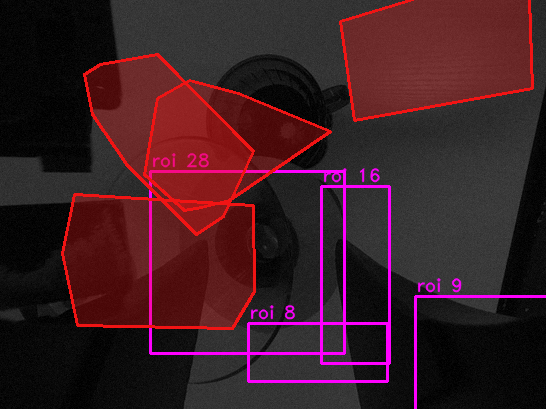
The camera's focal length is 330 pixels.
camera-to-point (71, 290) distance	6.8cm.
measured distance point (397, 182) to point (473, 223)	7.9cm.
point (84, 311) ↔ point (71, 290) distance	0.8cm.
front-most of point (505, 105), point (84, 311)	Point (84, 311).
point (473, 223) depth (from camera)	31.2cm.
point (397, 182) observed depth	32.9cm.
